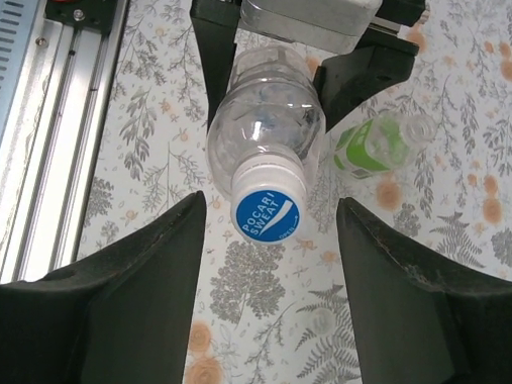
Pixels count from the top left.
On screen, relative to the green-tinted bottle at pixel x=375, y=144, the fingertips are lower.
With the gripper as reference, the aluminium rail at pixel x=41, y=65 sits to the left.
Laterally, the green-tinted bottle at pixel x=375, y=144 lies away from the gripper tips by 11.1 cm right.
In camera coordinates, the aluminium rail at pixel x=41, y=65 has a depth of 43.6 cm.
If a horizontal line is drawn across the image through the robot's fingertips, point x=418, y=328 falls below it.
